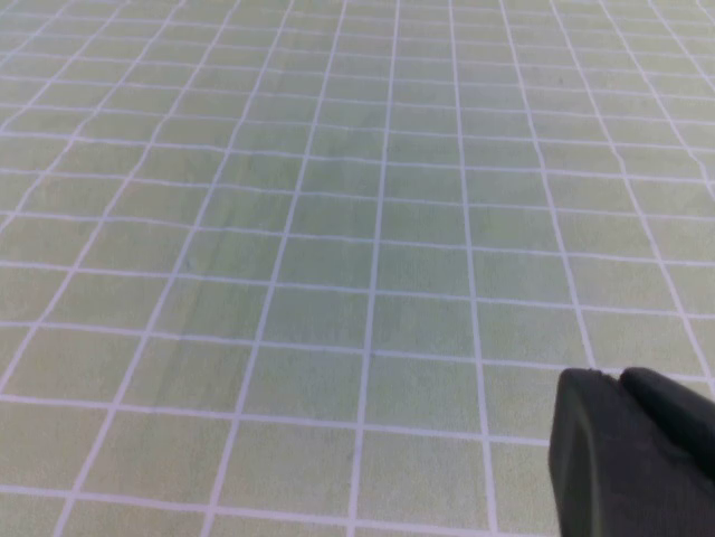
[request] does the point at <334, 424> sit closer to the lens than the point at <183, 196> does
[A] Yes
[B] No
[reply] A
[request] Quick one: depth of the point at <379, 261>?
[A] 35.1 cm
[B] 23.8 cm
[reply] A
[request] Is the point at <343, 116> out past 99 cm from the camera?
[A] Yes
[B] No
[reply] B
